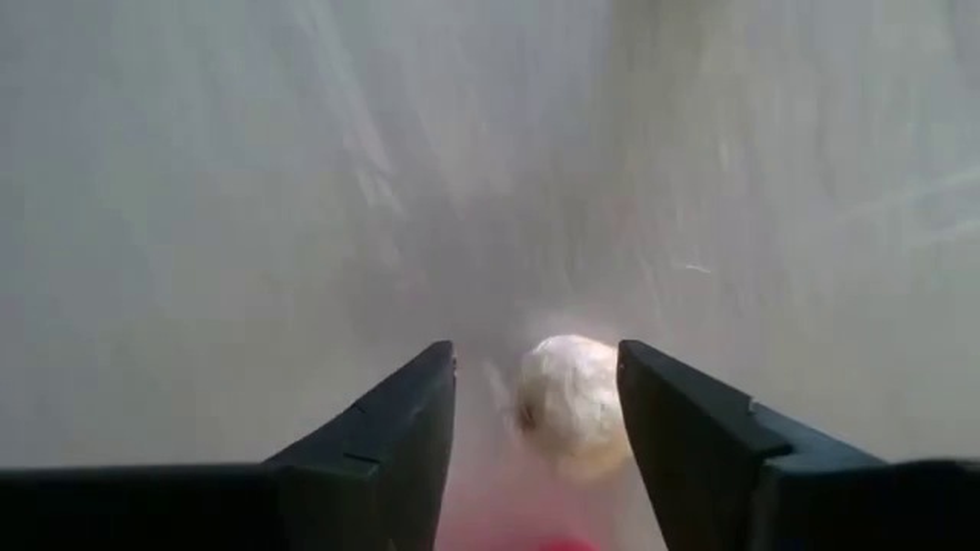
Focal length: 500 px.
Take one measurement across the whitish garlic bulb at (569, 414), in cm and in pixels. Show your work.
True size ≈ 5.2 cm
Edges: (559, 335), (579, 482)
Apparent size = √((579 − 559)² + (482 − 335)²) = 148 px
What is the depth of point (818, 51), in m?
0.165
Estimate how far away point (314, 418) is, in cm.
17.3
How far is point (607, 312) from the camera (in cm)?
17.1
